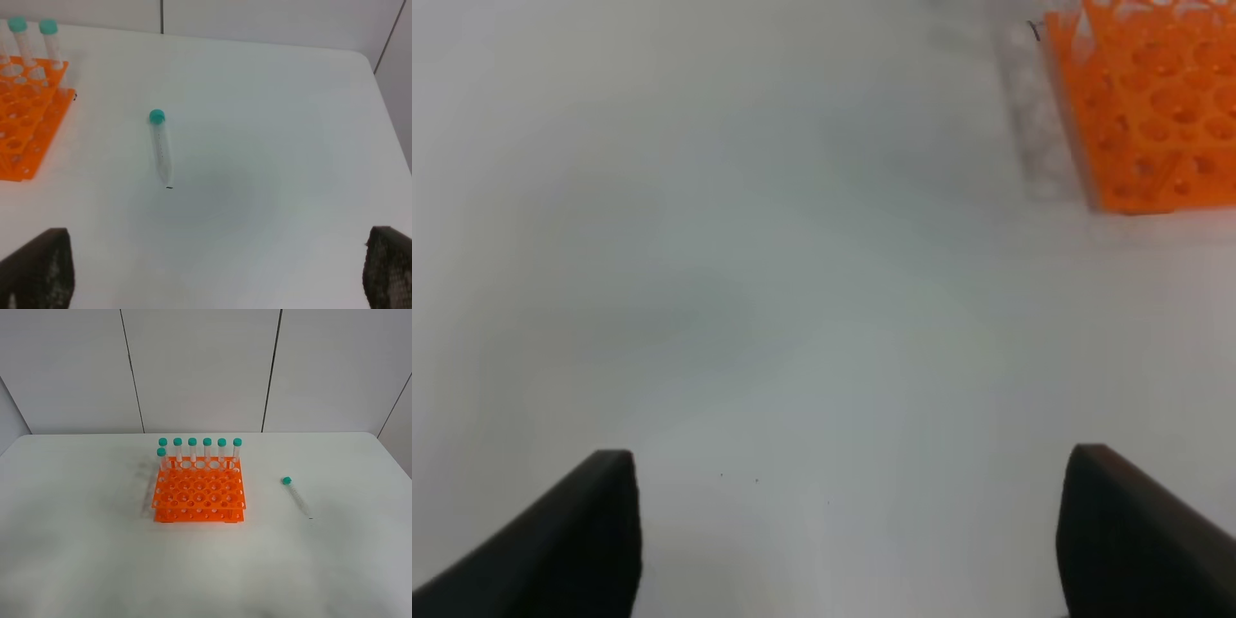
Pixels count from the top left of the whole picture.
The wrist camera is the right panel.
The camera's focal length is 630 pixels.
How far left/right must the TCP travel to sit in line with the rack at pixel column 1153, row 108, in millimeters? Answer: I need to move sideways to line up with the rack at pixel column 1153, row 108, and the move is 169 mm to the right.
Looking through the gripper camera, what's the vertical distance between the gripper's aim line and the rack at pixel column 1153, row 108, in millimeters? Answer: To line the gripper up with the rack at pixel column 1153, row 108 in its own frame, it must move 44 mm up.
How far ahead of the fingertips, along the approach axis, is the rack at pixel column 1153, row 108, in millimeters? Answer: Looking down the gripper's axis, the fingertips are behind the rack at pixel column 1153, row 108 by 244 mm.
